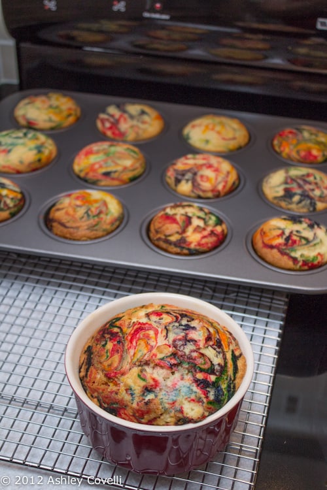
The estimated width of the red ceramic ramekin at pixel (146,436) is 0.10m.
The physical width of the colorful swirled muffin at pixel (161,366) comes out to 0.09m.
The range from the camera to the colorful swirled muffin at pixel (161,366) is 0.45m.
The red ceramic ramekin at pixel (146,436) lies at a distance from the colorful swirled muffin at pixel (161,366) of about 0.04m.
